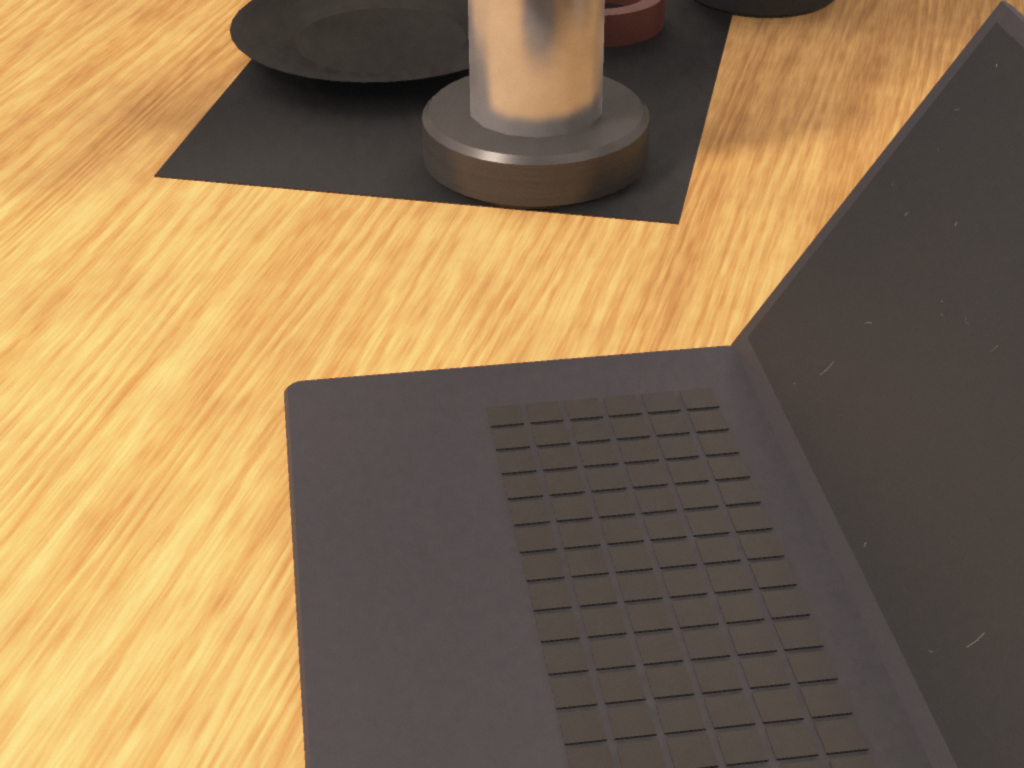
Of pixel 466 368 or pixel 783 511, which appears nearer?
pixel 783 511

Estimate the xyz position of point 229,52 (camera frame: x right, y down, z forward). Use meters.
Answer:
(-0.202, -0.237, 1.222)

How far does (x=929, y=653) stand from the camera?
652 millimetres

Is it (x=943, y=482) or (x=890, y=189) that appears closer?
(x=943, y=482)

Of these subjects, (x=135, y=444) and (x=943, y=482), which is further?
(x=135, y=444)

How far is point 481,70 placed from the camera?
101.2cm

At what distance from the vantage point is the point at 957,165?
76.4 cm

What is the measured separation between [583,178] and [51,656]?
0.451 m

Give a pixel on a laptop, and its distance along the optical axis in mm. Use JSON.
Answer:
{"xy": [704, 509], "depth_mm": 756}

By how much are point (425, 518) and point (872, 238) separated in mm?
247

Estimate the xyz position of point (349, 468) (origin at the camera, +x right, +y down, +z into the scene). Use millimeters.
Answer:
(-74, 39, 783)

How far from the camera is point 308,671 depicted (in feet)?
2.202

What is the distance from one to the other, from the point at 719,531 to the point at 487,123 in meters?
0.376

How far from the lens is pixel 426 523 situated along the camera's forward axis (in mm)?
749

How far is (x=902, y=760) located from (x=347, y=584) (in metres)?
0.236

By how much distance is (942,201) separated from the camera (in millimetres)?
763

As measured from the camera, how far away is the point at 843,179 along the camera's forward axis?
3.444 ft

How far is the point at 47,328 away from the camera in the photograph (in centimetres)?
90.9
